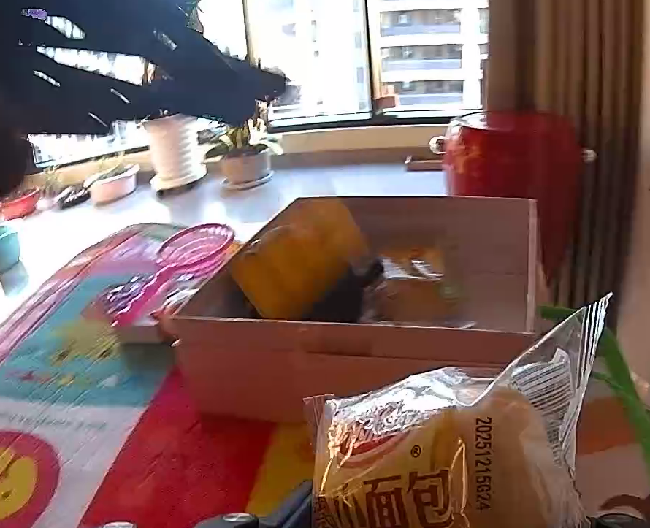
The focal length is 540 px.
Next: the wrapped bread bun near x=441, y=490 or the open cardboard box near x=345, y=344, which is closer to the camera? the wrapped bread bun
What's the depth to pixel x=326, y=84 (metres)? 2.991 metres
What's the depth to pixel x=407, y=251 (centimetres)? 40.7 centimetres
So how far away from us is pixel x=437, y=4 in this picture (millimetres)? 2632 millimetres
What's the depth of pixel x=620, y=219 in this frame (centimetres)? 98.3 centimetres
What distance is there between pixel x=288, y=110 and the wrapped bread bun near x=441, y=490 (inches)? 124.9 inches
